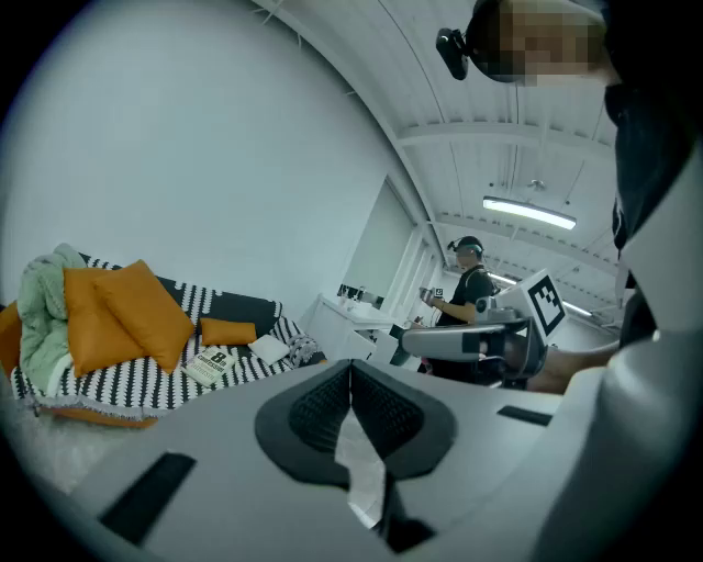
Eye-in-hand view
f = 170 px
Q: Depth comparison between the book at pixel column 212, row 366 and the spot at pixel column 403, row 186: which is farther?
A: The spot at pixel column 403, row 186
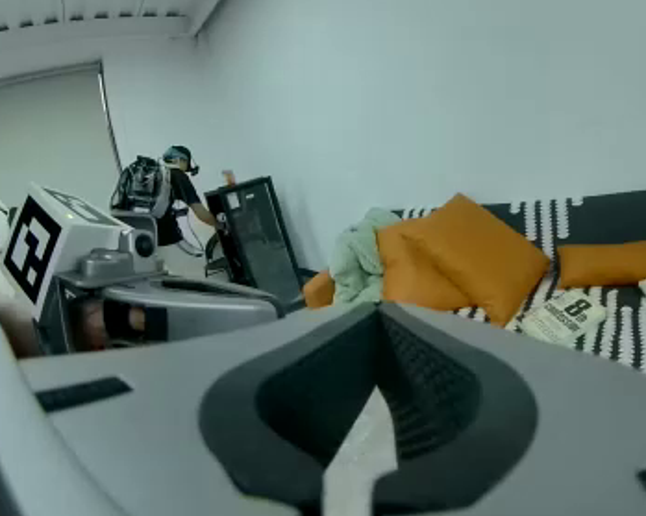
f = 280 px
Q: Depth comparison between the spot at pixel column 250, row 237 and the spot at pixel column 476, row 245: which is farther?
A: The spot at pixel column 250, row 237
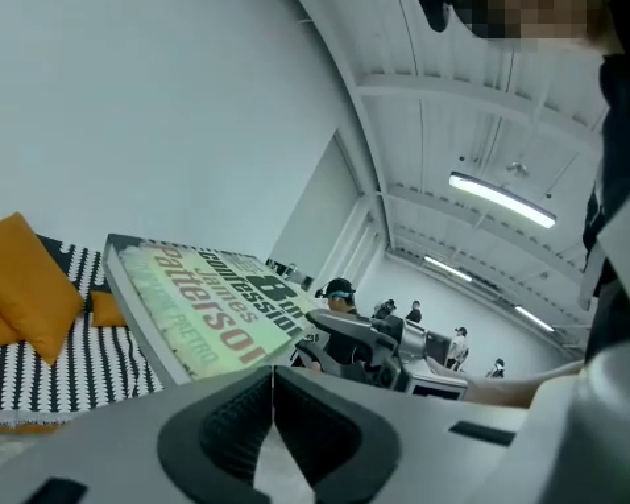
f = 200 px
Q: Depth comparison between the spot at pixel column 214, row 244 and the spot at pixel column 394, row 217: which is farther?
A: The spot at pixel column 394, row 217
